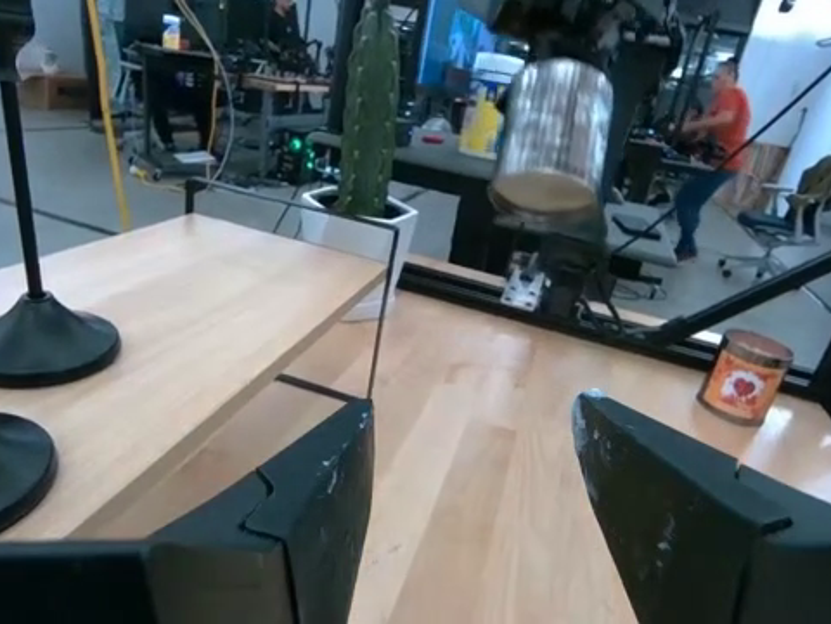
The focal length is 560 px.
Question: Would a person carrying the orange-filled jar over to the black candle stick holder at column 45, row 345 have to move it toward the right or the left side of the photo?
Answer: Left

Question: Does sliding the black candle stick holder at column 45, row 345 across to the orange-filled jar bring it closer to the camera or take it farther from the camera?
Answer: Farther

